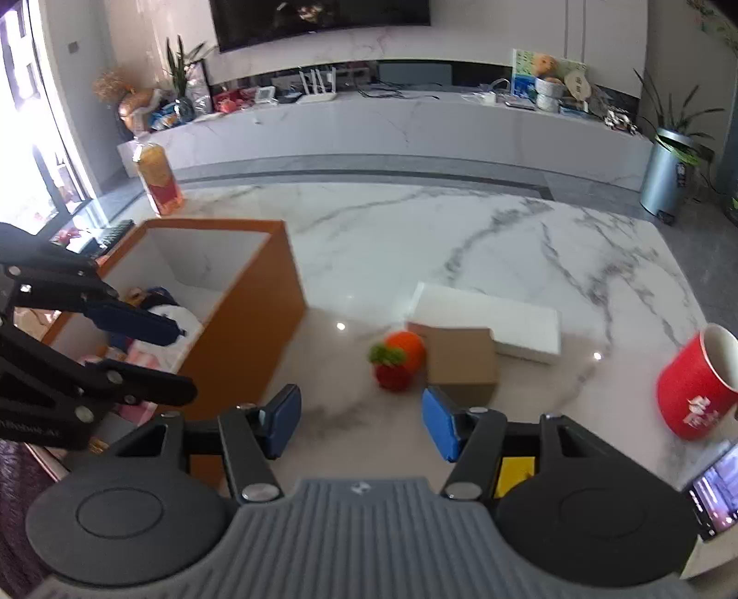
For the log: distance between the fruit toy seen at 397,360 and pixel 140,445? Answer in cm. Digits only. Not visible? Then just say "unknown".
23.3

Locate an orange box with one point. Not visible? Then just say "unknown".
258,286

